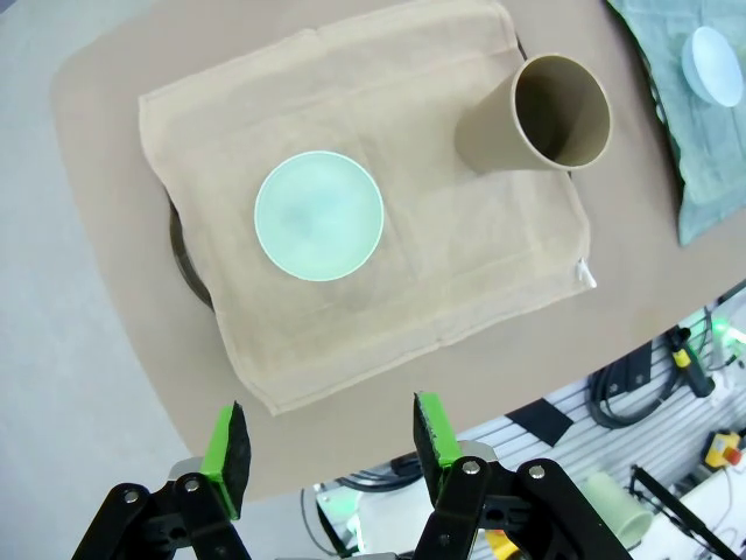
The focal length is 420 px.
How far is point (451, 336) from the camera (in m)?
0.458
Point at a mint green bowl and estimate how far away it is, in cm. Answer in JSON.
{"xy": [319, 203], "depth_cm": 39.6}
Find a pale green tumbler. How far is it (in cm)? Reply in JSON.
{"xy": [625, 516], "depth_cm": 54.4}
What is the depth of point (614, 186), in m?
0.436
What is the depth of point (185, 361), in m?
0.442
